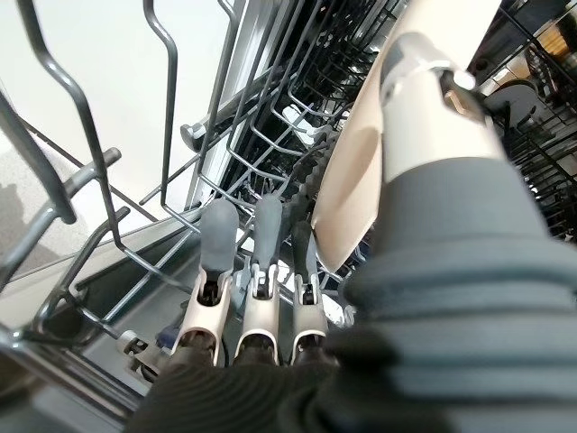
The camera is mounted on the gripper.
> How far from the camera would you say the spot at 20,141 is, in millimetres? Answer in JSON.
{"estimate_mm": 69}
> The spot at 127,271 vs the spot at 24,375: how much deeper into the scene is the first, in millimetres? Answer in JSON.
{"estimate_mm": 91}
> What distance separates the spot at 24,375 from the spot at 95,195, in millimetres? Answer in JSON.
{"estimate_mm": 517}
